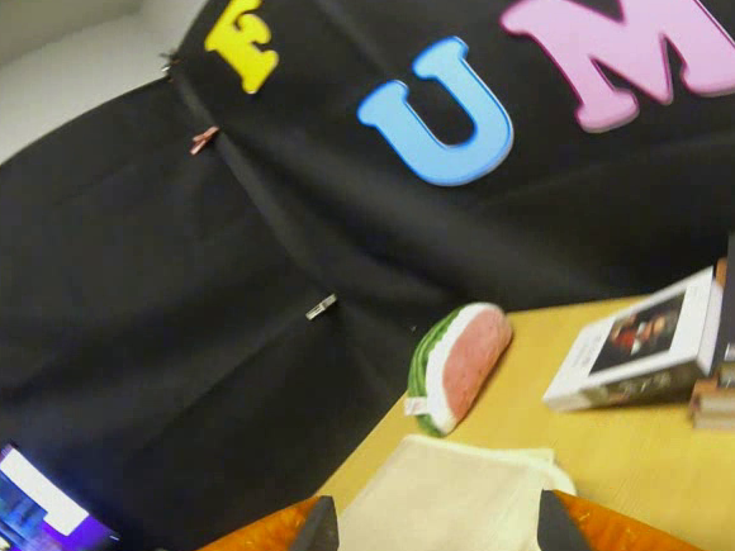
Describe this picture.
A tilted view shows a yellowish wooden desk with a plush fruit toy, a pale cloth-like item and books, in front of a black curtain with colorful letters on it.
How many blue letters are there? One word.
One
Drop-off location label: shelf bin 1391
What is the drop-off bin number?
Bin 1391
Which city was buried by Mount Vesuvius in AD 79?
Pompeii was buried by the eruption of Mount Vesuvius in AD 79.
Is the watermelon-slice toy seen at (459,365) nearer to the camera than the lighter book seen at (636,348), or the other way round? Return JSON.
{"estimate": "lighter book"}
